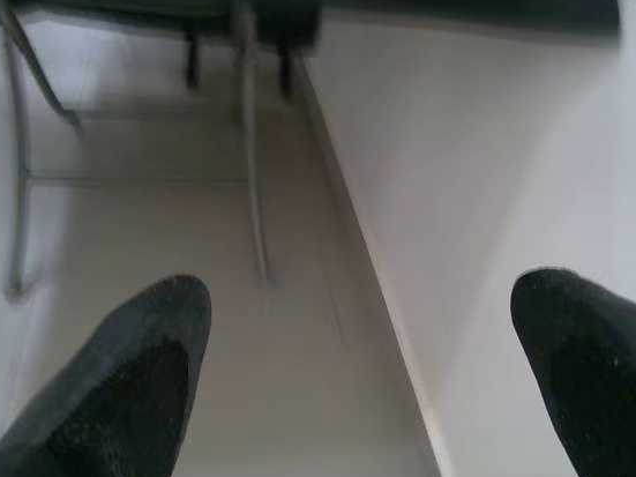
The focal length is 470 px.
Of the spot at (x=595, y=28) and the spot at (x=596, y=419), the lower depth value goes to the spot at (x=596, y=419).
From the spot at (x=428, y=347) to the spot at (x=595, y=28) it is 506 millimeters.
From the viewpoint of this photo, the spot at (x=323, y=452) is 797 millimeters away.
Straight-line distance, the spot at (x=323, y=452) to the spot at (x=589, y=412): 799 millimeters.
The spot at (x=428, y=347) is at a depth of 754 millimeters.
